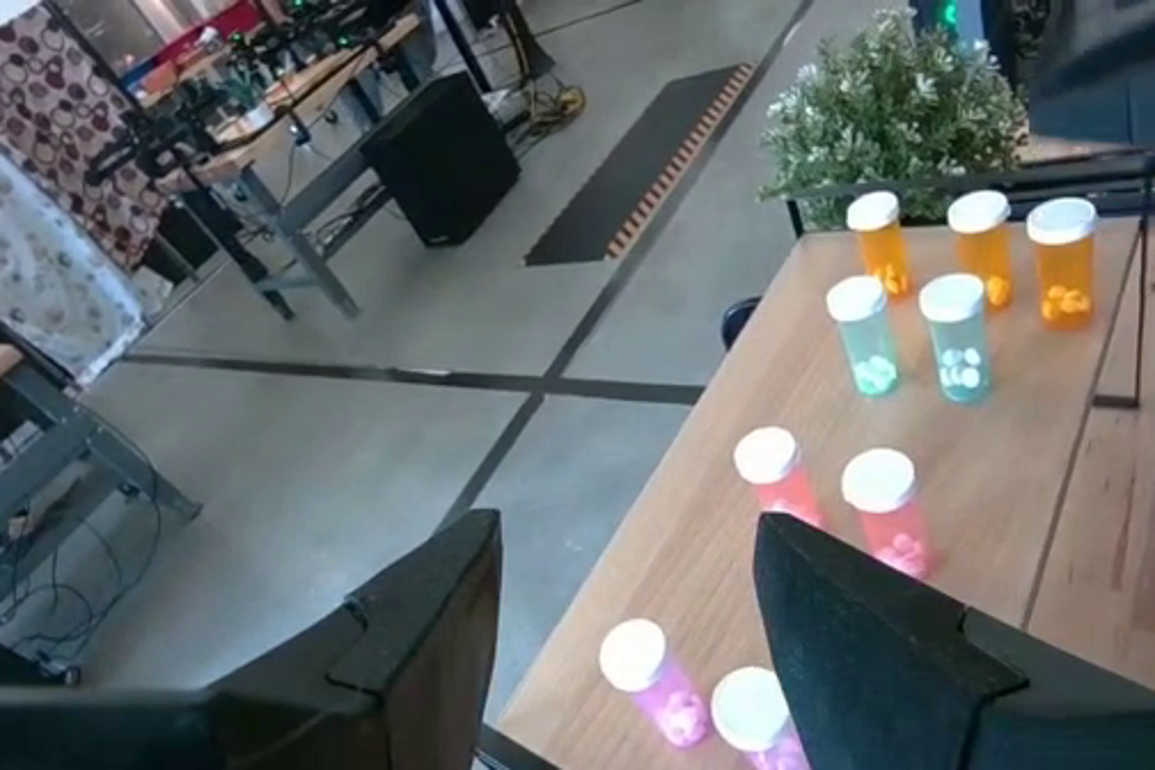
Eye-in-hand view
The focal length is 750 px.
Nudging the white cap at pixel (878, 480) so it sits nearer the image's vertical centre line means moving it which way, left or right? left
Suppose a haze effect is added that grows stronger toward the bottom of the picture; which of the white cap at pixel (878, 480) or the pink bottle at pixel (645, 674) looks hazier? the pink bottle
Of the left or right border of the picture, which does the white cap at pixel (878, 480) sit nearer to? right
